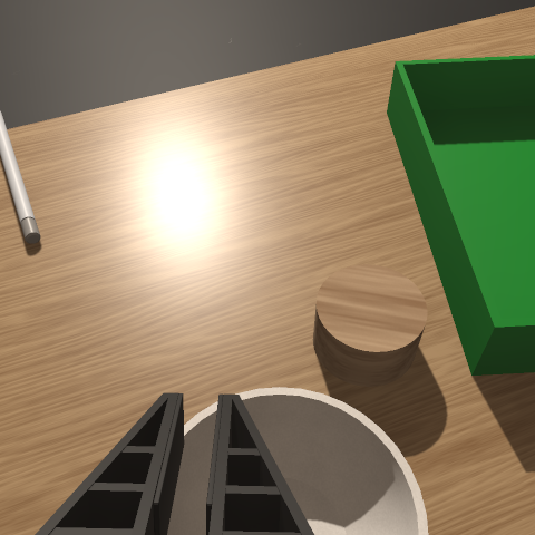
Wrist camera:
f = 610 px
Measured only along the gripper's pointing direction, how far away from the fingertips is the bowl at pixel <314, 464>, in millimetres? Something like 84 mm.
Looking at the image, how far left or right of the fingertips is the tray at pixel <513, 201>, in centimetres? 14.9 cm right, roughly.
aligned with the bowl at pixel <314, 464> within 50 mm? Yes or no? No.
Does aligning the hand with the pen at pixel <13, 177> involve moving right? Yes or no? No.
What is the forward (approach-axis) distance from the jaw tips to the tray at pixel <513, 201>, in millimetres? 214 mm from the fingertips.
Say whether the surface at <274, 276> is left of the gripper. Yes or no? No.
